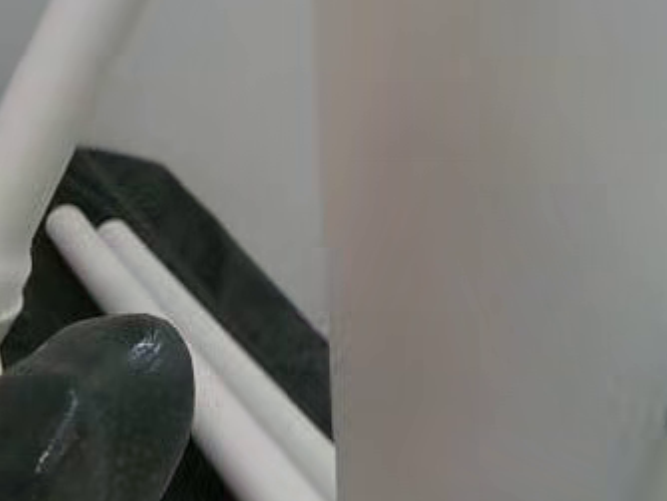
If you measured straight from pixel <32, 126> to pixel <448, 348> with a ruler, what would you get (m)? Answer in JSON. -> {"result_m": 0.324}
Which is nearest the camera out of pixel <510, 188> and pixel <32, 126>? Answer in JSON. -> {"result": "pixel <510, 188>"}
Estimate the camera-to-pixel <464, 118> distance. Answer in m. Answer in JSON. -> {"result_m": 0.070}
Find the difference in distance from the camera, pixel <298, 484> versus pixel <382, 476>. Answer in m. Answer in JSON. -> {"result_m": 0.311}
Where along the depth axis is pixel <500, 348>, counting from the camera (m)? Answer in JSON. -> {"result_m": 0.078}
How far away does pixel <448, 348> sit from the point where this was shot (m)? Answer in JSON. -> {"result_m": 0.079}
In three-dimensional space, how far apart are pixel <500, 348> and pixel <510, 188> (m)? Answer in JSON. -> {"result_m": 0.016}
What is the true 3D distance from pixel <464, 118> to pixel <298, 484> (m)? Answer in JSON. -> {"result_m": 0.353}
